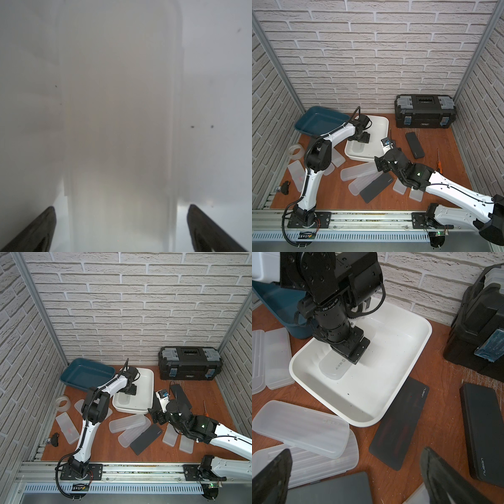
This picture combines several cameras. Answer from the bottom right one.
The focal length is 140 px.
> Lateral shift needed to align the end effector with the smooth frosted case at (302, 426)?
Something like 4.8 in to the left.
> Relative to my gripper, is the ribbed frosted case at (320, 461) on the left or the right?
My answer: left.
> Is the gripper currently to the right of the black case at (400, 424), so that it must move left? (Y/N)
N
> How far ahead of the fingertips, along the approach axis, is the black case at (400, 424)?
About 6.7 in along the axis.
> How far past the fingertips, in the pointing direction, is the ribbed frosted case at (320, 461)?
Roughly 4.7 in.
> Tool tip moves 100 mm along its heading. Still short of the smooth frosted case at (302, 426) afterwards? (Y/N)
Y
